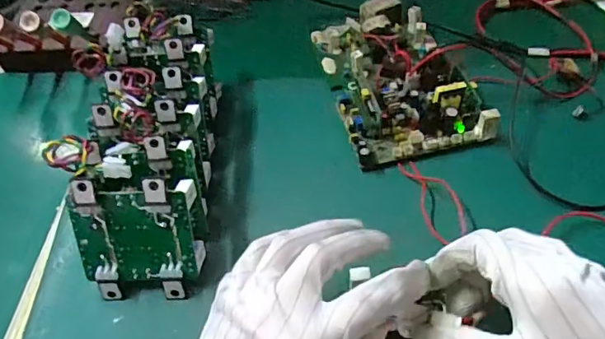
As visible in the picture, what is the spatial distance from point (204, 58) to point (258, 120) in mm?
77

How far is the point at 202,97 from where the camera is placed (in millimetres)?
420

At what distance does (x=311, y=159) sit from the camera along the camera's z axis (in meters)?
0.437

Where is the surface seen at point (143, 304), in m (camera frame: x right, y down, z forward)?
(-0.118, 0.101, 0.364)

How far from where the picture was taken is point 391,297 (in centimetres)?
26.2

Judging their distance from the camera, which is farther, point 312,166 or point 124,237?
point 312,166

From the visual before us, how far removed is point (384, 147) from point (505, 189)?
10.4 centimetres

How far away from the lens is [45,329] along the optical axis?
1.148 ft

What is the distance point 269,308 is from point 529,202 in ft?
0.772

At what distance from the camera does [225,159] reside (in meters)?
0.444

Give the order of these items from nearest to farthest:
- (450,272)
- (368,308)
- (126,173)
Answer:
(368,308)
(450,272)
(126,173)

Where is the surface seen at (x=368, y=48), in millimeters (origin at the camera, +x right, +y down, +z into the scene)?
(68, -126, 507)

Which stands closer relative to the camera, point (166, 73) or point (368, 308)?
point (368, 308)

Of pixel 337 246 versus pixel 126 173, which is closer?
pixel 337 246

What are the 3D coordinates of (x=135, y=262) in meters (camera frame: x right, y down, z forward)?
(-0.122, 0.068, 0.357)

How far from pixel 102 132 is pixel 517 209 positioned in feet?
1.073

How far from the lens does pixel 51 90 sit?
529mm

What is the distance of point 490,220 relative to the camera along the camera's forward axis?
379mm

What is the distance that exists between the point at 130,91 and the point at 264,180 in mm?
132

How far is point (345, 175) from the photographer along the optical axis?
422 mm

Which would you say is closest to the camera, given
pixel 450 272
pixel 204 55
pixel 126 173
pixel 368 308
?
pixel 368 308

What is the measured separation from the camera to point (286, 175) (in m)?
0.429

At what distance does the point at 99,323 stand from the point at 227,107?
0.740 feet
